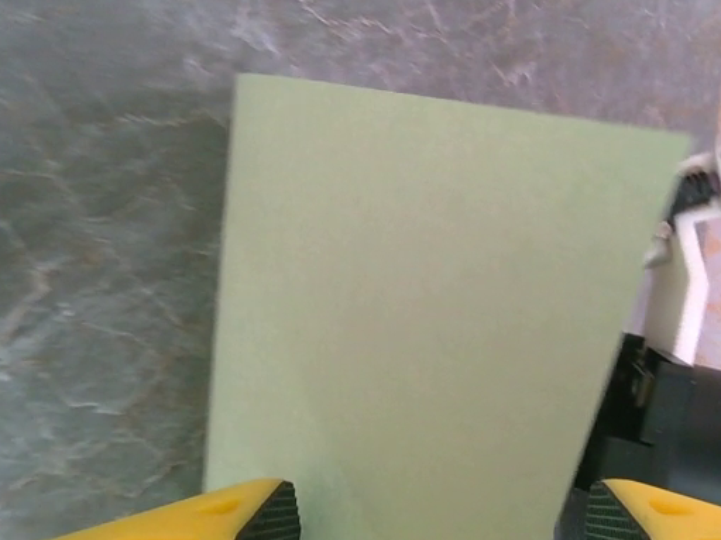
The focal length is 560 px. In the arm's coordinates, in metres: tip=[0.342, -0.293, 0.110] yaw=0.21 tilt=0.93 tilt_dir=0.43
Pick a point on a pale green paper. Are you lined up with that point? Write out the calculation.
Pale green paper: pixel (459, 440)
Where the gripper would land if lowered vertically: (164, 370)
Offset right in the image ≈ -0.002 m
Offset up in the image ≈ 0.014 m (measured parallel to the ground, though from here the point appears below the landing spot)
Image right, in the arm's axes = (cos(yaw), sin(yaw)) = (cos(0.21), sin(0.21)) = (0.978, 0.208)
Image up, in the arm's axes = (-sin(yaw), cos(yaw)) = (-0.208, 0.978)
Move = offset right * image right + offset up * image up = -0.002 * (0.978, 0.208) + 0.014 * (-0.208, 0.978) = (-0.005, 0.013) m
Goal = tip + move = (0.342, -0.293) + (-0.005, 0.013) = (0.337, -0.280) m
Length of the move = sqrt((-0.005)^2 + 0.013^2) = 0.014 m
Lined up (within 0.02 m)? 0.014 < 0.02, so yes
